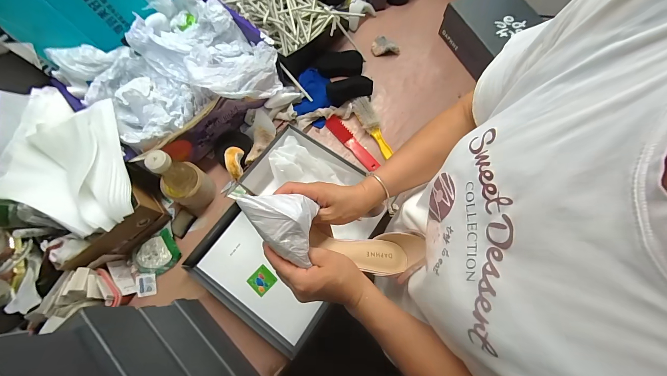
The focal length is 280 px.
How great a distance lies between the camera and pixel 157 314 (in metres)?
0.477

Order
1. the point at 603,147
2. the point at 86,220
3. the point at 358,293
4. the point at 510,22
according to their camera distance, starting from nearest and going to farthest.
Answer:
the point at 603,147, the point at 358,293, the point at 86,220, the point at 510,22

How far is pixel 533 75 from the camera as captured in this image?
0.253m

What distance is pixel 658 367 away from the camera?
14.3 centimetres

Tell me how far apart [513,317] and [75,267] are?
0.724 meters

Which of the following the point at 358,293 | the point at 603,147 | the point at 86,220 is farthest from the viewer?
the point at 86,220

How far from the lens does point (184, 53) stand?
24.99 inches

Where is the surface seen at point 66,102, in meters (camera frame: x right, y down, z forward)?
(-0.549, -0.176, 0.580)

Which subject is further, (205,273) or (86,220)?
(205,273)

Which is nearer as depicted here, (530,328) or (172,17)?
(530,328)

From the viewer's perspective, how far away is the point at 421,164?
15.84 inches

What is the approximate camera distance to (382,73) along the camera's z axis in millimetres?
776

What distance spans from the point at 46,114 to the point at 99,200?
0.208 meters

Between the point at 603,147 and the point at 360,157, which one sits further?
the point at 360,157

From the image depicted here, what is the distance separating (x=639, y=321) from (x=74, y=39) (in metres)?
0.908

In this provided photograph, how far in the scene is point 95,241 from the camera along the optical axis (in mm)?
559

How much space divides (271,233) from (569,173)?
0.930 ft

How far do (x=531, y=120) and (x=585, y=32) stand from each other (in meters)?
0.070

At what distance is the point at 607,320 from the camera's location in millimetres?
164

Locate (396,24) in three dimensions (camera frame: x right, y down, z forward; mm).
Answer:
(184, -480, 829)

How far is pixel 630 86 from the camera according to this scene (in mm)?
180

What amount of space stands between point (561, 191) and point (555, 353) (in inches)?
4.15

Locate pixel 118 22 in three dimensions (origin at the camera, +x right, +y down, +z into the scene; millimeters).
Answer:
(-468, -360, 614)
